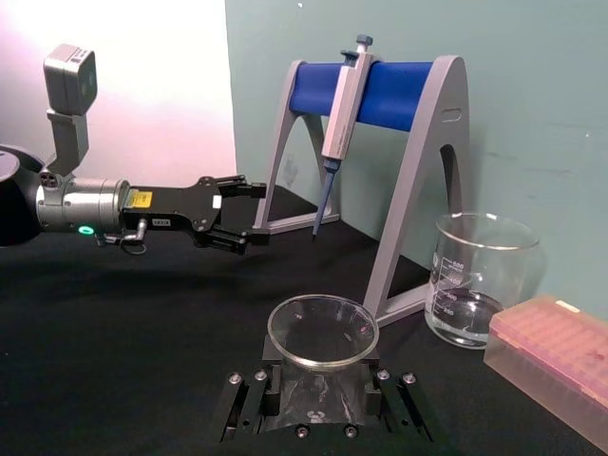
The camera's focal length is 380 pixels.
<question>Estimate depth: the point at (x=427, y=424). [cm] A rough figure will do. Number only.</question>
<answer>13</answer>
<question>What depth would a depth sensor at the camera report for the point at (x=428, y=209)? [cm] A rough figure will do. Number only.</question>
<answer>51</answer>
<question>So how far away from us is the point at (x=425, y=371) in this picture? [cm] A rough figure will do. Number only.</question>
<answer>35</answer>
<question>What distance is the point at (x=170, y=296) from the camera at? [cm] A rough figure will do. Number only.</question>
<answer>45</answer>
